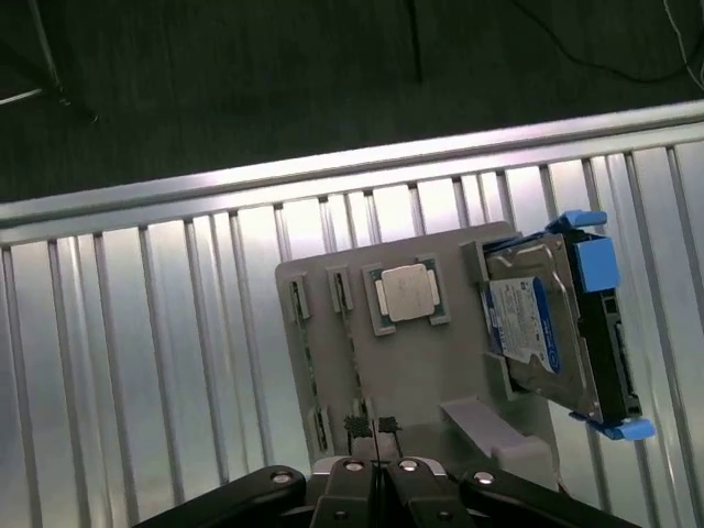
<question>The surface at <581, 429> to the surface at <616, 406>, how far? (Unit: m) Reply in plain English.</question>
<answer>Between the surface at <581, 429> and the surface at <616, 406>, the distance is 0.180 meters.</answer>
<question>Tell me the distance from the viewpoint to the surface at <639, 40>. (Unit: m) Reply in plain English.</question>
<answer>The camera's distance to the surface at <639, 40> comes out to 1.335 meters.</answer>
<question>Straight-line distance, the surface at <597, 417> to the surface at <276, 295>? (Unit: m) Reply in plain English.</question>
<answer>The 3D distance between the surface at <597, 417> and the surface at <276, 295> comes to 0.250 meters.</answer>
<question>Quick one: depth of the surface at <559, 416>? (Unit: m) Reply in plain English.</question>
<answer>The image puts the surface at <559, 416> at a depth of 0.373 meters.</answer>
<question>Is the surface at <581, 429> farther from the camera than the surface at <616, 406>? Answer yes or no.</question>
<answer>yes</answer>
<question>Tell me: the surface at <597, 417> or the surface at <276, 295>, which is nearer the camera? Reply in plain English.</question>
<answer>Measured from the camera, the closer of the surface at <597, 417> and the surface at <276, 295> is the surface at <597, 417>.</answer>
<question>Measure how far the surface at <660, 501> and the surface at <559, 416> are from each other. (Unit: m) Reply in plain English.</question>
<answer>Straight-line distance, the surface at <660, 501> to the surface at <559, 416>: 0.114 meters.</answer>
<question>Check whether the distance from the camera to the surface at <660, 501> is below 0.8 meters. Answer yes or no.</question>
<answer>yes</answer>
